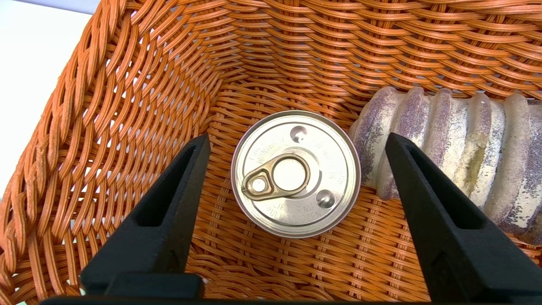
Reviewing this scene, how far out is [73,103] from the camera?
118mm

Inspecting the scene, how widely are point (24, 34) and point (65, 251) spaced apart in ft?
0.744

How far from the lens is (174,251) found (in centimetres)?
8.7

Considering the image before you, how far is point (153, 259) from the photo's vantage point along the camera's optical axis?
0.073 m

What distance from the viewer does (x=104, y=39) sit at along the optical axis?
123mm

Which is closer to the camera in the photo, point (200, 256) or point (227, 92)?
point (200, 256)

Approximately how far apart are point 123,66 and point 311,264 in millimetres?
150

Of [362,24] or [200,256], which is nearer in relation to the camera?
[362,24]

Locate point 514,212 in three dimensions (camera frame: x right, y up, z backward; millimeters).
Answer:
(113, -26, -128)

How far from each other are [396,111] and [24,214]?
17.5 centimetres

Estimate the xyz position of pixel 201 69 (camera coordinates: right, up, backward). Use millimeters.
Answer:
(-47, 56, -178)

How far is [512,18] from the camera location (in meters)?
0.119

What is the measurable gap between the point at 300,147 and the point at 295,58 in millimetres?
60

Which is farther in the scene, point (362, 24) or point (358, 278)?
point (358, 278)

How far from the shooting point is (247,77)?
7.68 inches

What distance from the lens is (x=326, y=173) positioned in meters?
0.146

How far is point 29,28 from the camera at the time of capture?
0.239 m
